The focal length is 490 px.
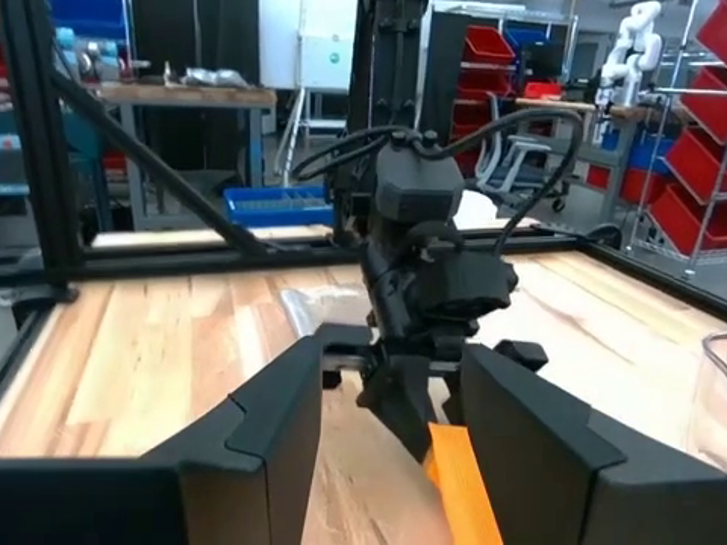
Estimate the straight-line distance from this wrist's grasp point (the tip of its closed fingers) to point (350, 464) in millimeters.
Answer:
241

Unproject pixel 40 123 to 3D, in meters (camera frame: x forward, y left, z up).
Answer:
(0.487, 0.329, 0.152)

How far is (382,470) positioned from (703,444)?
242 millimetres

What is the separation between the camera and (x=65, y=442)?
12.78 inches

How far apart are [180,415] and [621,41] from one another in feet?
11.195

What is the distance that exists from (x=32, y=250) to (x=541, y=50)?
14.612ft

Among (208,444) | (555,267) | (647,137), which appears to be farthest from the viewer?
(647,137)

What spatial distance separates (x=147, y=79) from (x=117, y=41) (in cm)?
115.0

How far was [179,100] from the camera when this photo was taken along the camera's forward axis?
80.82 inches

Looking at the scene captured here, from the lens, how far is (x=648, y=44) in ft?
9.383

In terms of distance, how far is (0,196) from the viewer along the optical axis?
2.006 meters

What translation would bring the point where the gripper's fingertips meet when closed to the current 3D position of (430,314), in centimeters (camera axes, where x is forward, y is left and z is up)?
(21.7, -3.7, -0.8)

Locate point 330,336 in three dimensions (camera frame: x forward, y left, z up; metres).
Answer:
(0.301, 0.020, -0.039)

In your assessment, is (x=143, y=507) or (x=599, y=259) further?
(x=599, y=259)

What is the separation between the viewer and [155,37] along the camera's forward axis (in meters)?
3.371

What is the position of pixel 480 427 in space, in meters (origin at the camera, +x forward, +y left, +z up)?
(0.093, -0.022, -0.029)

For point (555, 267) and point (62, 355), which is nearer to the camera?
point (62, 355)

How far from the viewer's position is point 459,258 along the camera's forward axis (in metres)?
0.315

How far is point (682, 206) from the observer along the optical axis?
9.056 feet

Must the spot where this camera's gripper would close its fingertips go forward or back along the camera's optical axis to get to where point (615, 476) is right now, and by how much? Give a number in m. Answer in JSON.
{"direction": "back", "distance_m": 0.052}

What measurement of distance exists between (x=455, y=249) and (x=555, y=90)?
3.993 metres

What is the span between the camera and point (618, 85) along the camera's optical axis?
10.038 feet

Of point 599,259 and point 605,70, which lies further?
point 605,70

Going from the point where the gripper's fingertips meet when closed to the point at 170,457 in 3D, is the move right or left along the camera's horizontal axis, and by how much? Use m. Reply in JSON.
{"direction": "left", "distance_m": 0.030}

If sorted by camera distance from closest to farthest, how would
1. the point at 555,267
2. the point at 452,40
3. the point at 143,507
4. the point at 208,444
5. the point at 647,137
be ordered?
1. the point at 143,507
2. the point at 208,444
3. the point at 555,267
4. the point at 647,137
5. the point at 452,40

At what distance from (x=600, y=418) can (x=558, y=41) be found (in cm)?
503.5

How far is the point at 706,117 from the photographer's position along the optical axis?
259.5 centimetres
